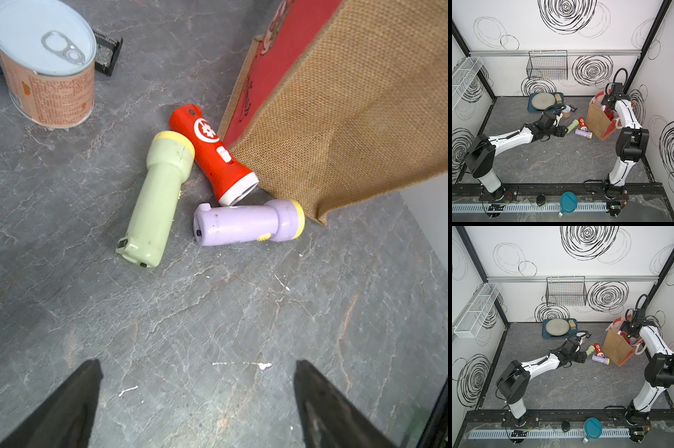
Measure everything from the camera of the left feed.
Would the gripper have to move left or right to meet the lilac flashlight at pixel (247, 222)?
right

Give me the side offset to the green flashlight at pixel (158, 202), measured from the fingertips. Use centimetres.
left: 3.5 centimetres

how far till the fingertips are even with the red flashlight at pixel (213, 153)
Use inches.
~8.2 inches

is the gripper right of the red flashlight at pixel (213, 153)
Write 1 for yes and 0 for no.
0

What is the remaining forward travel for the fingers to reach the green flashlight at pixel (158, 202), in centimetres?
~14.7 centimetres

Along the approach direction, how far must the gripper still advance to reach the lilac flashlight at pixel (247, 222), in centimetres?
~16.8 centimetres

